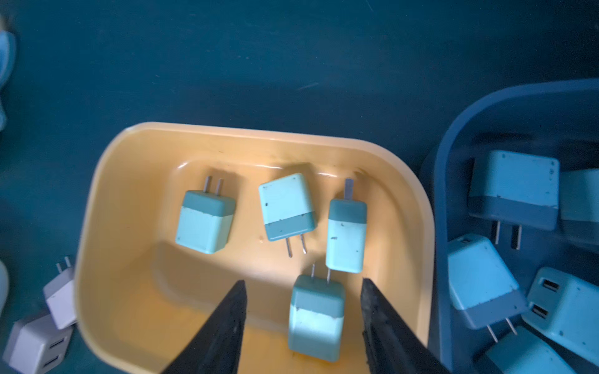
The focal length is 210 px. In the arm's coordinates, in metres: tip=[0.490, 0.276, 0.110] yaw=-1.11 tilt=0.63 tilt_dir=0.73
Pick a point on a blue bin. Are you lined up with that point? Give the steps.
Blue bin: pixel (541, 118)
Where the gripper would land if lowered straight down: (325, 255)
Error right in the image ≈ 0.149 m
Error up in the image ≈ 0.095 m
Image right, in the arm's axes = (cos(yaw), sin(yaw)) = (cos(-1.11), sin(-1.11)) = (0.445, -0.896)
Image up, in the arm's axes = (-sin(yaw), cos(yaw)) = (0.896, 0.445)
Move = error right × image right + error up × image up = 0.149 × (0.445, -0.896) + 0.095 × (0.896, 0.445) = (0.151, -0.091) m
New position = tip + move = (0.490, 0.276) + (0.151, -0.091) = (0.641, 0.185) m
Distance to move = √(0.151² + (-0.091)²) = 0.176 m
Lined up (within 0.02 m)? 0.176 ≥ 0.02, so no
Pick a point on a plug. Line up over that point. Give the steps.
Plug: pixel (206, 209)
Where the gripper would land if lowered straight down: (325, 255)
Error right in the image ≈ -0.100 m
Error up in the image ≈ 0.036 m
Image right, in the arm's axes = (cos(yaw), sin(yaw)) = (cos(-1.11), sin(-1.11)) = (0.445, -0.896)
Image up, in the arm's axes = (-sin(yaw), cos(yaw)) = (0.896, 0.445)
Move = error right × image right + error up × image up = -0.100 × (0.445, -0.896) + 0.036 × (0.896, 0.445) = (-0.012, 0.106) m
New position = tip + move = (0.490, 0.276) + (-0.012, 0.106) = (0.478, 0.382) m
Distance to move = √((-0.012)² + 0.106²) = 0.107 m
Lined up to begin with (within 0.02 m)? 0.107 ≥ 0.02, so no
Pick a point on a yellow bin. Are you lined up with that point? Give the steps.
Yellow bin: pixel (150, 287)
Where the gripper would land if lowered straight down: (325, 255)
Error right in the image ≈ -0.166 m
Error up in the image ≈ -0.034 m
Image right, in the arm's axes = (cos(yaw), sin(yaw)) = (cos(-1.11), sin(-1.11)) = (0.445, -0.896)
Image up, in the arm's axes = (-sin(yaw), cos(yaw)) = (0.896, 0.445)
Move = error right × image right + error up × image up = -0.166 × (0.445, -0.896) + (-0.034) × (0.896, 0.445) = (-0.104, 0.134) m
New position = tip + move = (0.490, 0.276) + (-0.104, 0.134) = (0.386, 0.410) m
Distance to move = √((-0.104)² + 0.134²) = 0.170 m
Lined up (within 0.02 m)? 0.170 ≥ 0.02, so no
